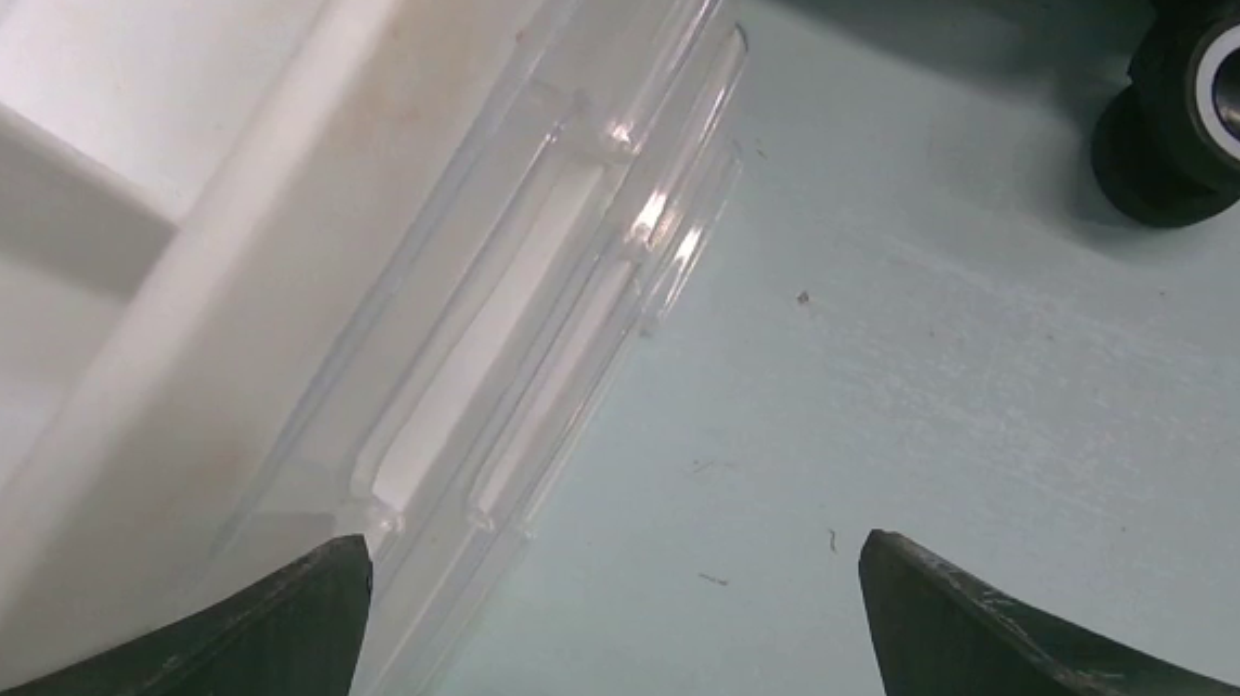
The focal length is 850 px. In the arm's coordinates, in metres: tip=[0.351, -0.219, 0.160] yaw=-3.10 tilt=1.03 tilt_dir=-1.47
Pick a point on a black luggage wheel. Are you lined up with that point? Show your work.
Black luggage wheel: pixel (1228, 100)
Going straight down, the gripper lands at: (663, 544)
Gap right in the image ≈ 0.177 m
Gap up in the image ≈ 0.131 m
Image right, in the arm's axes = (cos(yaw), sin(yaw)) = (cos(-3.10), sin(-3.10)) = (-0.999, -0.042)
Image up, in the arm's axes = (-sin(yaw), cos(yaw)) = (0.042, -0.999)
Move = gap right × image right + gap up × image up = 0.177 × (-0.999, -0.042) + 0.131 × (0.042, -0.999) = (-0.171, -0.138) m
Goal = tip + move = (0.351, -0.219) + (-0.171, -0.138) = (0.180, -0.357) m
Distance to move = √((-0.171)² + (-0.138)²) = 0.220 m
Lined up (within 0.02 m)? 0.220 ≥ 0.02, so no
